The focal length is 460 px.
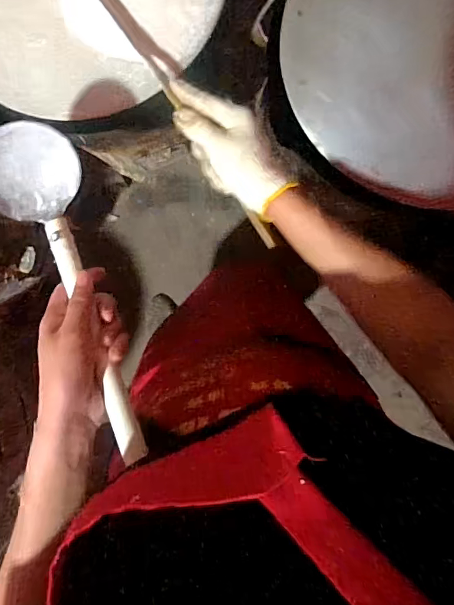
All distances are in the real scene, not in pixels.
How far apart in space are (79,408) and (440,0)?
57.1cm

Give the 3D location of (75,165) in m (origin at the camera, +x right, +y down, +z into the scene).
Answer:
(-0.147, -0.132, 0.406)

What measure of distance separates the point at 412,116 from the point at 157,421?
42.4cm

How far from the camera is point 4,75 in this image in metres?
0.484

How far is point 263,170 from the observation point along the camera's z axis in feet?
1.433

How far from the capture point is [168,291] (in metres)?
1.370

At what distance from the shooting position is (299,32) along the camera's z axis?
19.96 inches

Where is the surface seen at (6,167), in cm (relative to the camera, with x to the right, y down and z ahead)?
(-21.2, -12.9, 39.5)

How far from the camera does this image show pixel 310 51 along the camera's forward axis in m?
0.514

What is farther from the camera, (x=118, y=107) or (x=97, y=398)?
(x=118, y=107)

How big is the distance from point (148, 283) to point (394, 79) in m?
0.974

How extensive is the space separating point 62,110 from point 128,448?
0.377m

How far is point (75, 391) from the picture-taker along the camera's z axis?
1.154 ft

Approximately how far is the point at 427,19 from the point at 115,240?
3.289 feet

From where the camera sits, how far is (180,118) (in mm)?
448

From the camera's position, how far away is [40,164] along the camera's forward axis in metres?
0.399

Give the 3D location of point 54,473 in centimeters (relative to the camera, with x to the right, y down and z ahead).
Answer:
(-13.2, 12.5, 35.1)

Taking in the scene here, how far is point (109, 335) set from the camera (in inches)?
15.01

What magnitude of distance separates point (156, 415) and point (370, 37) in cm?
47.9
